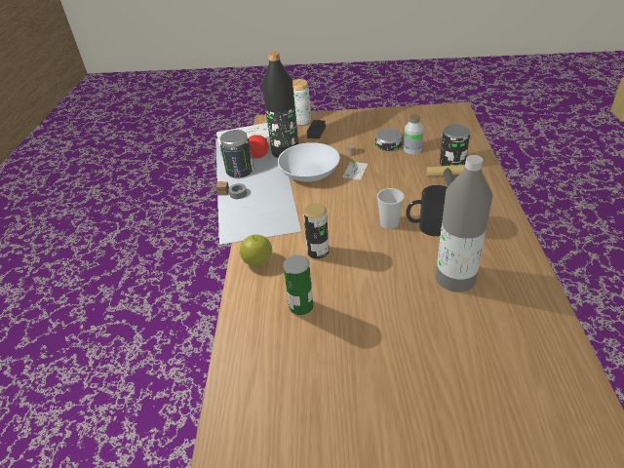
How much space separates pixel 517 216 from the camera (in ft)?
4.237

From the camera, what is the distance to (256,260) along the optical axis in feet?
3.875

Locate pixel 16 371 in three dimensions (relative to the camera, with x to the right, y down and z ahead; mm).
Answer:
(-1250, 583, 2164)

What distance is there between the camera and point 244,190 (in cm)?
142.7

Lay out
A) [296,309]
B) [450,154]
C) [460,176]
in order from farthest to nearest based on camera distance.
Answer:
[450,154] → [296,309] → [460,176]

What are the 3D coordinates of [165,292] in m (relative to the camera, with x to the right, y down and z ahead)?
(-0.705, 0.279, 2.461)

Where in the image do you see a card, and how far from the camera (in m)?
(355,171), 1.497 m

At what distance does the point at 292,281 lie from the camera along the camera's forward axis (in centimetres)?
102.6

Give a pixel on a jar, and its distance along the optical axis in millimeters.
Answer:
[301,101], 1667 millimeters

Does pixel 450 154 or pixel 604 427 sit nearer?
pixel 604 427

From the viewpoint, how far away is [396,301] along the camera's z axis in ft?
3.629

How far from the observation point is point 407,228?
4.222ft

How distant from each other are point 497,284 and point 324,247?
0.395 m

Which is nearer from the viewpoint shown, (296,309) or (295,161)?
(296,309)

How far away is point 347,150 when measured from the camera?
1.550 m

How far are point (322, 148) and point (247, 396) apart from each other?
818mm

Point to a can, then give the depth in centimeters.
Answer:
(454, 145), 141.1 centimeters

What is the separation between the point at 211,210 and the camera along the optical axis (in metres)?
2.933

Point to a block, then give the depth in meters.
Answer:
(316, 129), 1.648 meters

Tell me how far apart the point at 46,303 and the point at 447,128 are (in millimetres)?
2044

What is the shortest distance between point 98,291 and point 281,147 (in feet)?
4.735
